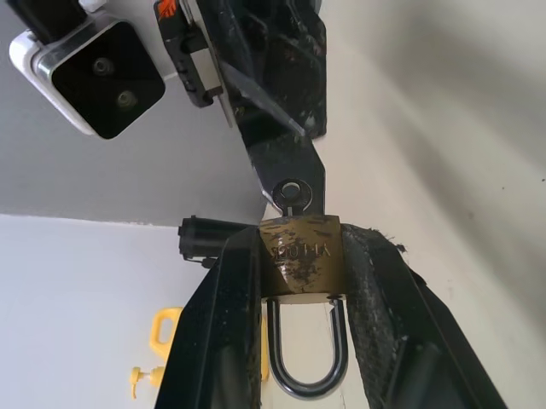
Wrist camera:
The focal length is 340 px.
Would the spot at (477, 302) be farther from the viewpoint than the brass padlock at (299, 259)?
yep
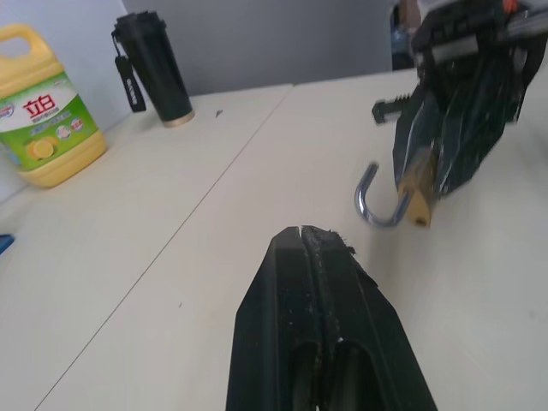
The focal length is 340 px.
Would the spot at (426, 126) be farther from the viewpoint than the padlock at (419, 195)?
yep
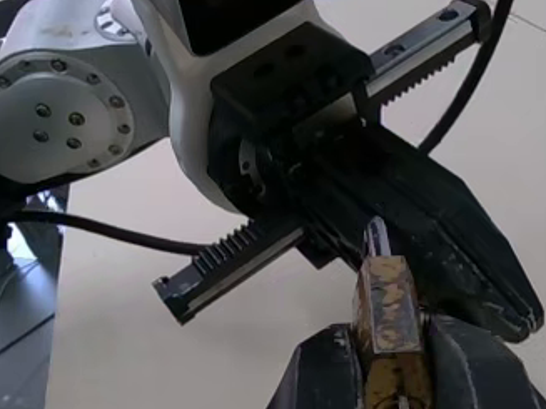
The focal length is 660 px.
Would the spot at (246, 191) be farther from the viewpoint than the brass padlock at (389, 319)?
yep
